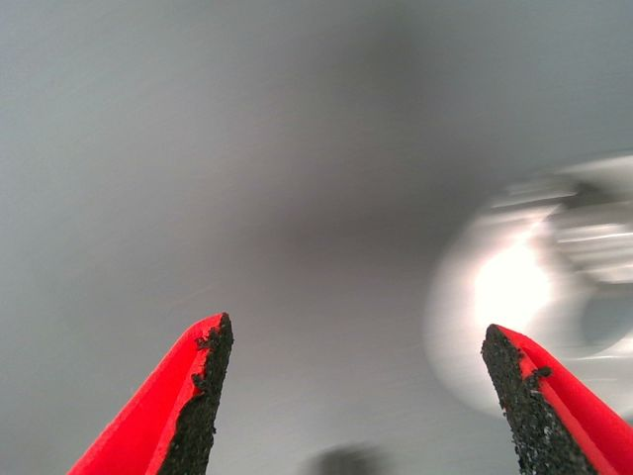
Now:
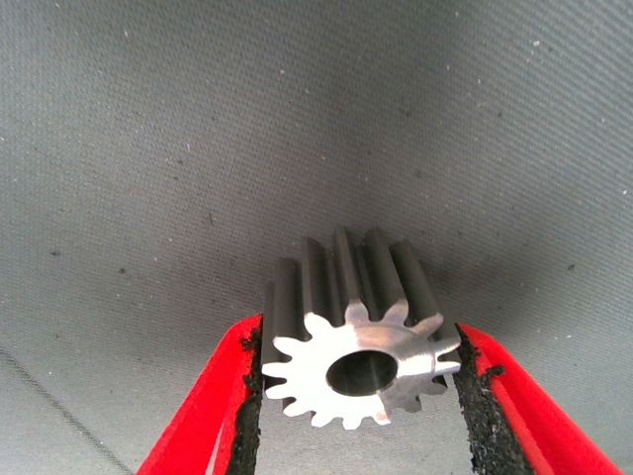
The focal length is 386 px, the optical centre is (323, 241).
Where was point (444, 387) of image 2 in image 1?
on the gripper
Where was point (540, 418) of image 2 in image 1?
on the gripper
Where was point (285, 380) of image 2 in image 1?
out of view
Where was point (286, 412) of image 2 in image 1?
out of view
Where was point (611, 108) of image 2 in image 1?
[450, 406]
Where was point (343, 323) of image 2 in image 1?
out of view
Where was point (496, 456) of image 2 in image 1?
on the gripper
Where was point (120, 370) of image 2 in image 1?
out of view
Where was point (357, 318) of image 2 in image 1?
out of view
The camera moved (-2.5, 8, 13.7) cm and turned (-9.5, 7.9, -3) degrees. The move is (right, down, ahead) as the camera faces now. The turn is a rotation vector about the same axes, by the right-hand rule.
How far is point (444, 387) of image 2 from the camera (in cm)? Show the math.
Same point in image 1: it moves with the camera, so can't triangulate
Depth by eye: about 8.5 cm
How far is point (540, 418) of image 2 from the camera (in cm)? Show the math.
Same point in image 1: it moves with the camera, so can't triangulate
Depth by eye: about 6.4 cm
